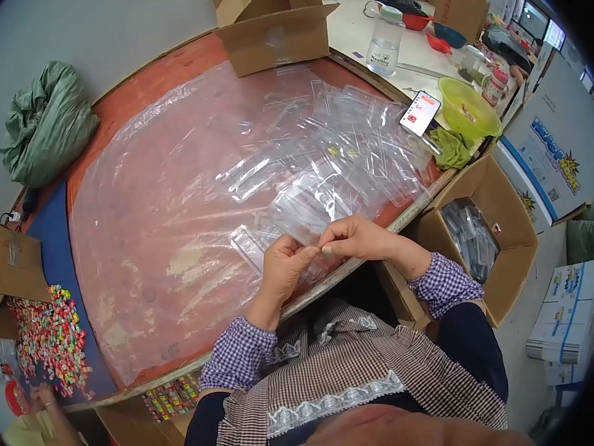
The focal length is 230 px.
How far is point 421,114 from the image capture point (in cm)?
51.9

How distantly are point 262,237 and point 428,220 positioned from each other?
0.349 meters

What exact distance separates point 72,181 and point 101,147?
17.5cm

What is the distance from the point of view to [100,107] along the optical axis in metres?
0.642

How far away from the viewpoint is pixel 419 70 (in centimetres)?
60.1

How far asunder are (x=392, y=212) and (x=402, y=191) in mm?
54

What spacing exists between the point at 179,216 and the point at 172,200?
51mm

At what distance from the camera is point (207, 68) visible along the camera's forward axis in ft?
2.106

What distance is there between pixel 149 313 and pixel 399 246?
19.96 inches

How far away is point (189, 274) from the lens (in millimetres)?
423

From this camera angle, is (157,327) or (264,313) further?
(157,327)

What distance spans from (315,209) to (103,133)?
0.815 metres

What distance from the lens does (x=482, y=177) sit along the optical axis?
0.530 metres

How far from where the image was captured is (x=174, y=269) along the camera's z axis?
42.6 centimetres

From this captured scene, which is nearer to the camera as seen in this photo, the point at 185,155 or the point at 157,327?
the point at 157,327

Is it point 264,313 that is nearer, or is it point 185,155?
point 264,313

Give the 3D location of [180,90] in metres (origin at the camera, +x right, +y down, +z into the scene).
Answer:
(-0.373, -0.439, 0.585)

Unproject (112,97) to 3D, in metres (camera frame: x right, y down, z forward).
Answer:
(-0.818, -0.580, 0.654)

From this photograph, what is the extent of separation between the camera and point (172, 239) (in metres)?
0.450

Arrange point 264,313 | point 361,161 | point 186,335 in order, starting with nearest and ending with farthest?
point 264,313, point 186,335, point 361,161

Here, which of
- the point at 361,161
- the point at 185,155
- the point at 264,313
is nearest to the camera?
the point at 264,313

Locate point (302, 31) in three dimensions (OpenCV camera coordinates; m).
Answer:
(0.032, -0.559, 0.494)

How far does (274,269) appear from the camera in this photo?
0.328 meters
